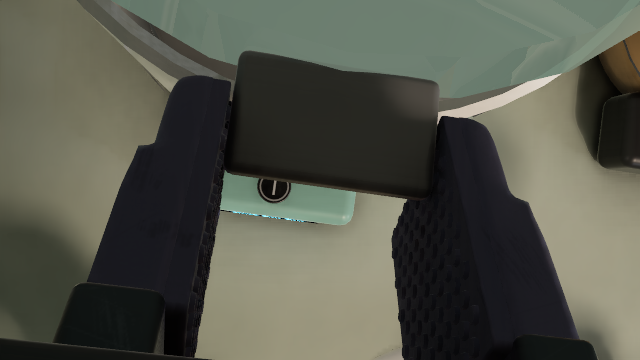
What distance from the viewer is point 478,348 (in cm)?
8.8

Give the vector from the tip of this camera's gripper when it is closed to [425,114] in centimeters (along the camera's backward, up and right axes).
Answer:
(1.3, 1.0, 2.0)

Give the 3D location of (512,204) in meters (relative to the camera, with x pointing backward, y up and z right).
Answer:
(-0.104, -0.004, 0.033)

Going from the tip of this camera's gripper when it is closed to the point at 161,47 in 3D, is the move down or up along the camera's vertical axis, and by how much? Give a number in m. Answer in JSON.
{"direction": "up", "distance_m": 0.031}

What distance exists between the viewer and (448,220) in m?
0.106

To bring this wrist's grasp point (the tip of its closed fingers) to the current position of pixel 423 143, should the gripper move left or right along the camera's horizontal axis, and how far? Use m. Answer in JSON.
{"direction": "right", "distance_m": 0.020}

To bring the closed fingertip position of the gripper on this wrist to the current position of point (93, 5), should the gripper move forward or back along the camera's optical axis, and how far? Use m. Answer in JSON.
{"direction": "forward", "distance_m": 0.020}

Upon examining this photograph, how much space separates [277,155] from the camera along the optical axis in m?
0.113

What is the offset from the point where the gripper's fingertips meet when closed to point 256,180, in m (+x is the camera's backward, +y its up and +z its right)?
(-0.191, -0.003, -0.033)

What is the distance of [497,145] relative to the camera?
1.229ft

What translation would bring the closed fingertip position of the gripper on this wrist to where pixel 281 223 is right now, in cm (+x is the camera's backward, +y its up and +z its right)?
(-22.6, -2.8, -2.3)

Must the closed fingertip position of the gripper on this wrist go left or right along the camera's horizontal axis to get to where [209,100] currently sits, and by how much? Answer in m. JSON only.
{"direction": "left", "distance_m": 0.020}

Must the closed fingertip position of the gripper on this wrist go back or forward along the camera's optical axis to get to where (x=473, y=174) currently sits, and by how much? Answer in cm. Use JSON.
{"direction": "back", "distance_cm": 2.3}

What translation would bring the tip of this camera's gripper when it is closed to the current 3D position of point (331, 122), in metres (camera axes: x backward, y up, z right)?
(0.016, 0.008, 0.002)

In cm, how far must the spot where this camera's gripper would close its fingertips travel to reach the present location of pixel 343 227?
23.3

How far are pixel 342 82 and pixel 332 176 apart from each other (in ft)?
0.061

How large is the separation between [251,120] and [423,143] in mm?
33

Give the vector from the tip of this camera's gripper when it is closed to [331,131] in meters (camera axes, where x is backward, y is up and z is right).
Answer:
(0.016, 0.006, 0.002)

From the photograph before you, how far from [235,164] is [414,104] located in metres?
0.036

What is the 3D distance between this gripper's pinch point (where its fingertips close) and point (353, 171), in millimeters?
18
